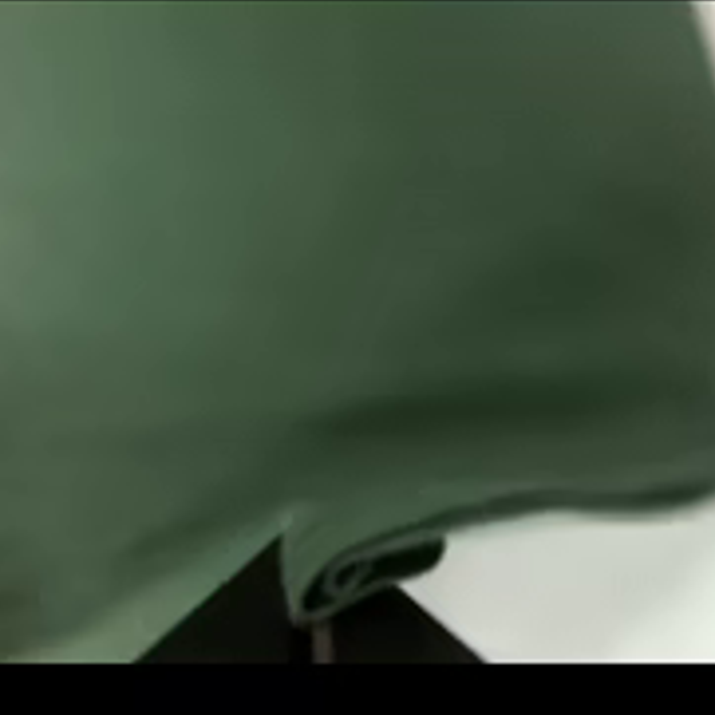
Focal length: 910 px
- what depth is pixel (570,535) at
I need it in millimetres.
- 245 mm
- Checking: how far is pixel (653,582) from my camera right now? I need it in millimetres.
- 232 mm
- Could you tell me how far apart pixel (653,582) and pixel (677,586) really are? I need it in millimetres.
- 6 mm
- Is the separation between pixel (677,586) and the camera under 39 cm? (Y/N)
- Y
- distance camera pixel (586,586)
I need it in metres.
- 0.245 m
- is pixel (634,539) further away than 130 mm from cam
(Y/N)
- Y
